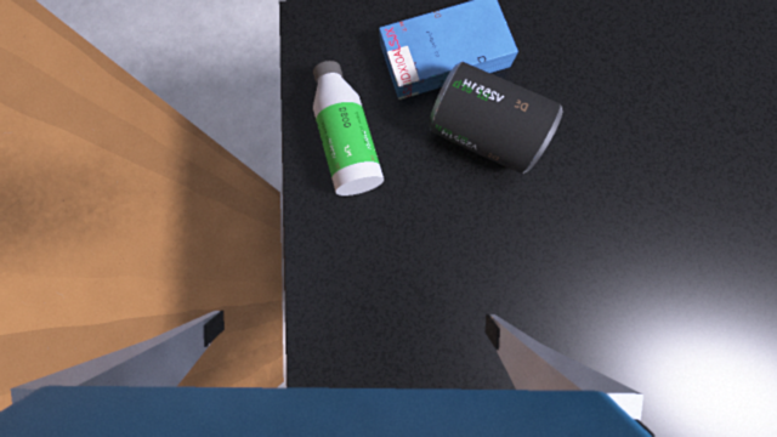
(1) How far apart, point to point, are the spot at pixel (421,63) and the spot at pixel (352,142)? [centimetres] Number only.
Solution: 12.1
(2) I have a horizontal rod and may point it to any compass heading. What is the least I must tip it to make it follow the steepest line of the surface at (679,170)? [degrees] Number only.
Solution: 0
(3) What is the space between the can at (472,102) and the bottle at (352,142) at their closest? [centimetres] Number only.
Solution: 6.0
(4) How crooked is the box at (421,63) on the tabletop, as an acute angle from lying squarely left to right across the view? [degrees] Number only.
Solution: 17
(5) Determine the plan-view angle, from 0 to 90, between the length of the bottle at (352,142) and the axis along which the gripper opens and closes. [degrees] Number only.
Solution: 73
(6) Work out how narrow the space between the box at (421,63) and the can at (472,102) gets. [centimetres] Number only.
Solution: 0.6
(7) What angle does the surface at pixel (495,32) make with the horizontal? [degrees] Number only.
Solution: 0
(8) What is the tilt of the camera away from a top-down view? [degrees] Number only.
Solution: 11
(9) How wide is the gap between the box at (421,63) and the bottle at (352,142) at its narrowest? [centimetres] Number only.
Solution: 4.3
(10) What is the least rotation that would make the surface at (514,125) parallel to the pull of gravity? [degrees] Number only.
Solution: 64
